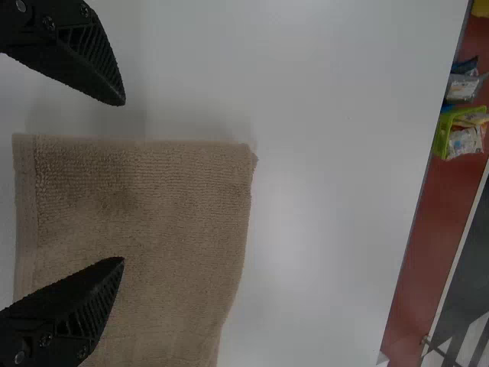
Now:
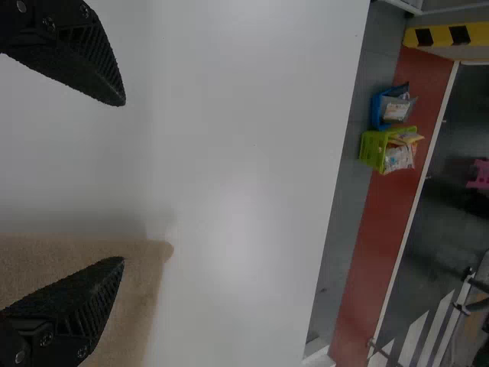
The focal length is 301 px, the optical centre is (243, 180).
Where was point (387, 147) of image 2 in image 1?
[452, 130]
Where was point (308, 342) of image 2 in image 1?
hidden
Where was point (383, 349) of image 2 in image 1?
[440, 347]
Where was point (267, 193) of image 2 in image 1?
[358, 173]
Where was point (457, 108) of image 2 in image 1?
out of view
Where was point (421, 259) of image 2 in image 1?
[484, 253]
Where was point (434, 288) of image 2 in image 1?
out of view
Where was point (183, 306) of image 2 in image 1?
[270, 294]
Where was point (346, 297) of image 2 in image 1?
[399, 291]
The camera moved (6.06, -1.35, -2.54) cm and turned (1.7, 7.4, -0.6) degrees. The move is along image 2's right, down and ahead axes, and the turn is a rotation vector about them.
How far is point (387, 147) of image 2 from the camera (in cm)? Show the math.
Match in image 1: (452, 130)
Lens distortion: small
Without the rotation = (452, 130) rotated by (-1.7, -7.4, 0.6) degrees = (399, 144)
Parallax in x = 399 - 387 = 12 px
Pixels from centre = 399 - 243 = 156 px
Depth = (focal length · move right - pixels from centre · move ahead) / parallax = (301 · 6.06 - 156 · (-2.54)) / 12 = (1824.06 - (-396.24)) / 12 = 2220.3 / 12 = 185.0 cm
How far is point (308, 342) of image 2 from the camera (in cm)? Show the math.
Match in image 1: hidden, so can't triangulate
Depth by eye ≈ 234.9 cm
